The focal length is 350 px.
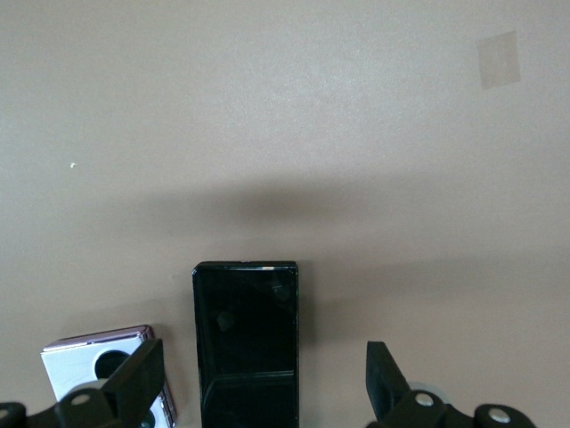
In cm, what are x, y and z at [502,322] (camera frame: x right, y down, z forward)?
(15.2, 7.4, 24.2)

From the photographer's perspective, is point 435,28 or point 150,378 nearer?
point 150,378

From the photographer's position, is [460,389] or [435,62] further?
[460,389]

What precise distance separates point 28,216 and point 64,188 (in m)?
0.033

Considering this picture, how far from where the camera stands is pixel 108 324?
9.76 inches

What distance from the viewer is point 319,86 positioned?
214 mm

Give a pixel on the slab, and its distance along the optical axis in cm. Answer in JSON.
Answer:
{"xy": [247, 331], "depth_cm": 23.4}

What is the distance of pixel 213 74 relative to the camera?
214mm

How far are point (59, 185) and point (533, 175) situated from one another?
313 mm

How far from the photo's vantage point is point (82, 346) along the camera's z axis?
0.235 m

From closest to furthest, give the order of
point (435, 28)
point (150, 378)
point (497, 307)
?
point (150, 378)
point (435, 28)
point (497, 307)

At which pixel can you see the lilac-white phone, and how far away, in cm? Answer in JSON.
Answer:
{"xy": [90, 364], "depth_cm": 23.7}

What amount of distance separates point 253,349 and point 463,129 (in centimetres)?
20.0

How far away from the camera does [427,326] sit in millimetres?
244

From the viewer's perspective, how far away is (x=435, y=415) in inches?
3.81

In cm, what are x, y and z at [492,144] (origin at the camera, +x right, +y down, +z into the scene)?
(13.1, -4.7, 21.9)

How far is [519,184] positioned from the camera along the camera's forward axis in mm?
224

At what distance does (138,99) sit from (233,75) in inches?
2.47

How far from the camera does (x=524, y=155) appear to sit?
0.220 meters
